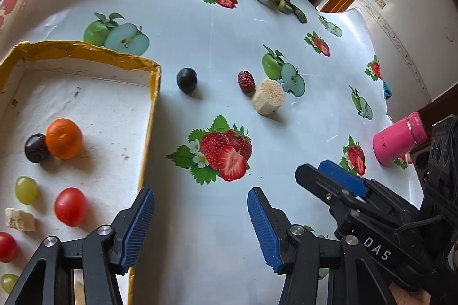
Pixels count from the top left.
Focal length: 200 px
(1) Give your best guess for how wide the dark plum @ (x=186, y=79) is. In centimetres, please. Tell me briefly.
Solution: The span of the dark plum @ (x=186, y=79) from edge to edge is 2.3 cm.
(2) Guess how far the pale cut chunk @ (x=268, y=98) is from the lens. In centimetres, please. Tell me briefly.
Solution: The distance between the lens and the pale cut chunk @ (x=268, y=98) is 22.4 cm.
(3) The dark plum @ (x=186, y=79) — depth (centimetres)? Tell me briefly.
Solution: The range from the camera to the dark plum @ (x=186, y=79) is 20.7 cm.
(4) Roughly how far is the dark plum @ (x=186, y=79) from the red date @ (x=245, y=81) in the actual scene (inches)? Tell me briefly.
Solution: distance from the dark plum @ (x=186, y=79) to the red date @ (x=245, y=81) is roughly 3.0 in
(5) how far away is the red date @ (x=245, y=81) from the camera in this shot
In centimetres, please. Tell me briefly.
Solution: In camera coordinates, the red date @ (x=245, y=81) has a depth of 23.5 cm.
